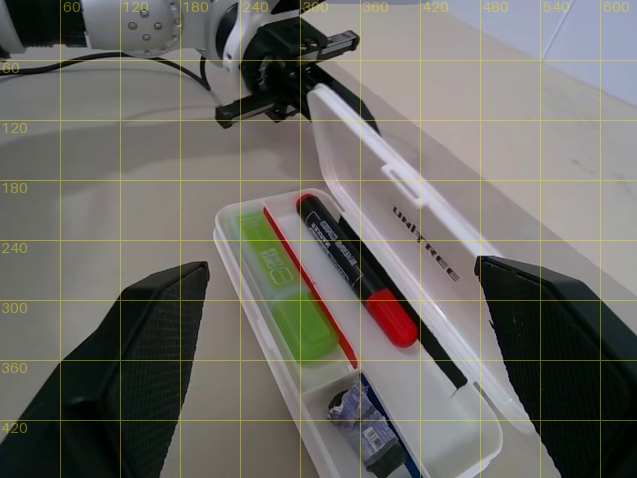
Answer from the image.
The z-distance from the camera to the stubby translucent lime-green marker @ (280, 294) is 228 millimetres.
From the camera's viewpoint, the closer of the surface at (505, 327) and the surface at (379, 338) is the surface at (505, 327).
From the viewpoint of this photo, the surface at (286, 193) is 285 millimetres away.
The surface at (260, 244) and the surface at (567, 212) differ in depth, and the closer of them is the surface at (260, 244).
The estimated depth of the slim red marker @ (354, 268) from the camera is 249 millimetres.
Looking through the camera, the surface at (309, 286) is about 234 millimetres away.
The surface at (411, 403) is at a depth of 206 millimetres.
